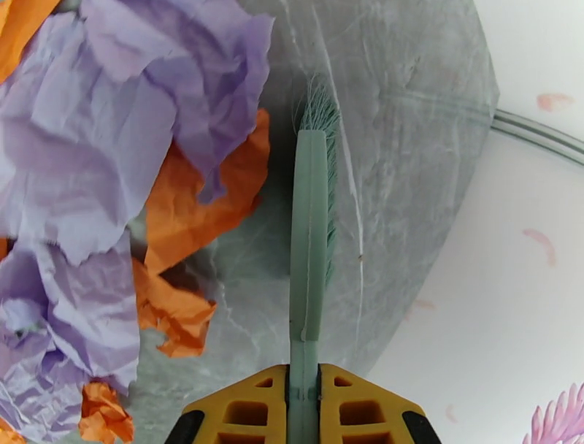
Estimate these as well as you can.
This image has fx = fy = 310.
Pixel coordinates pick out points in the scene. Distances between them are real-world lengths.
Pixel (x=477, y=228) to pixel (x=133, y=347), how far? about 474 mm
Pixel (x=201, y=305) to pixel (x=174, y=133), how far? about 77 mm
Pixel (x=218, y=89) to pixel (x=125, y=142), how far? about 44 mm
Please report the distance between the lens and pixel (x=125, y=142). about 99 mm
82 mm — is pixel (x=133, y=347) closer than that to the camera? Yes or no? no
closer one? pixel (x=201, y=305) / pixel (x=174, y=133) pixel (x=174, y=133)
